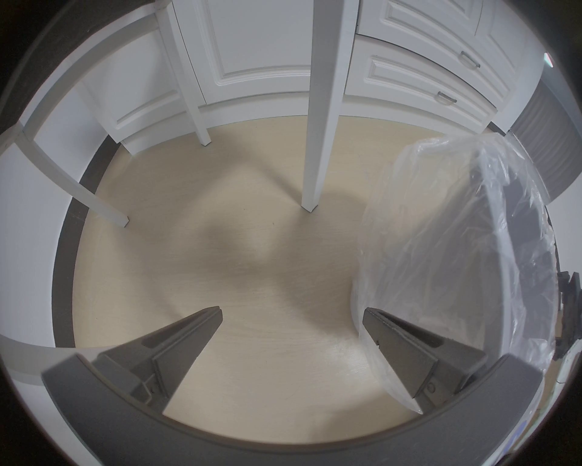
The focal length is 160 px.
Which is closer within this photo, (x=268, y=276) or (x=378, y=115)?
(x=268, y=276)

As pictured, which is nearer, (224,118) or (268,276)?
(268,276)

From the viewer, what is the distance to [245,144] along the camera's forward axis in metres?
0.386

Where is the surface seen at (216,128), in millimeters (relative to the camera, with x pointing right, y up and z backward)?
(-243, 343, -425)

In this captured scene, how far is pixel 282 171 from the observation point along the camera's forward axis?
1.136 feet

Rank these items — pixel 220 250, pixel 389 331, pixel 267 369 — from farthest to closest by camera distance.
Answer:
pixel 220 250 > pixel 267 369 > pixel 389 331

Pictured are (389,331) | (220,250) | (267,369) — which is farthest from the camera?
(220,250)

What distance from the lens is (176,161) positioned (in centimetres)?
37.7

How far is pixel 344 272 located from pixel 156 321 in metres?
0.380

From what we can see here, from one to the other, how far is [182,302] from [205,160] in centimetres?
35.3

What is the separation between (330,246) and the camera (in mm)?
281

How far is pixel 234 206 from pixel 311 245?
177 mm

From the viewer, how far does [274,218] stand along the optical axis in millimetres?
303

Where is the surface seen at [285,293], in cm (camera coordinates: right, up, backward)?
(-1.0, -10.0, -25.3)

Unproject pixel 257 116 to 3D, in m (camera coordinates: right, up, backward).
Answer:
(-0.106, 0.370, -0.421)

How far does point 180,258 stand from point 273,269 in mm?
194

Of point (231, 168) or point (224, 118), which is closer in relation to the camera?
point (231, 168)

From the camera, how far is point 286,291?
10.02 inches

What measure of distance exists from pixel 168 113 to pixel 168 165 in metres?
0.166

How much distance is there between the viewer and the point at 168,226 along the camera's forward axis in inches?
11.86

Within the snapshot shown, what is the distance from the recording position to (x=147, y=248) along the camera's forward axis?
0.930 feet

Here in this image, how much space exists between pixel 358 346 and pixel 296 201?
293mm

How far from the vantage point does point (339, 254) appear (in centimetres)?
27.6
